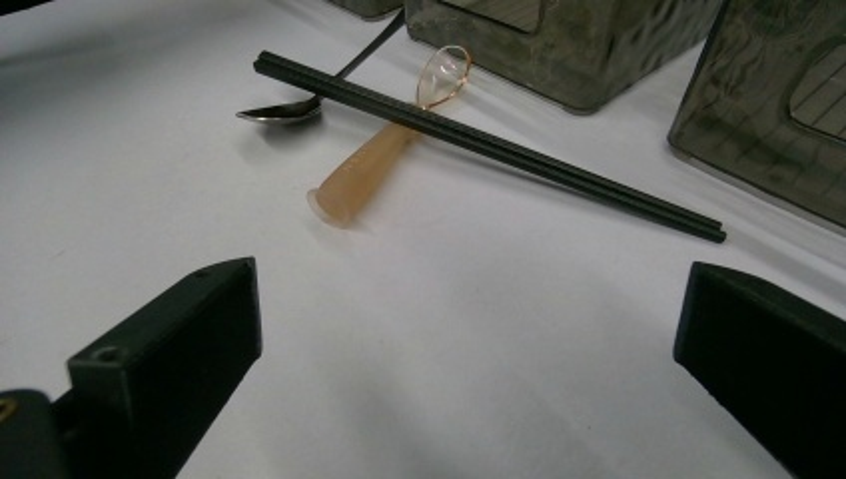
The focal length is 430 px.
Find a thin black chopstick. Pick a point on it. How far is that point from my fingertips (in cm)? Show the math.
Where the fingertips would meet: pixel (456, 273), depth: about 11.2 cm
Thin black chopstick: pixel (278, 66), depth: about 22.6 cm
Ahead = object depth - fingertip depth = 22.6 - 11.2 = 11.4 cm
Right of the fingertips: about -8.4 cm
Down from the fingertips: about -10.0 cm
Straight-line distance = sqrt(ahead^2 + right^2 + down^2) = sqrt(11.4^2 + (-8.4)^2 + (-10.0)^2) = 17.3 cm
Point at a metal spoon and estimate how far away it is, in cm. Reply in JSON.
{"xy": [286, 114], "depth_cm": 22.9}
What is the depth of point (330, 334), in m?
0.152
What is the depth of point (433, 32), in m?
0.270
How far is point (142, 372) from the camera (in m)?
0.057
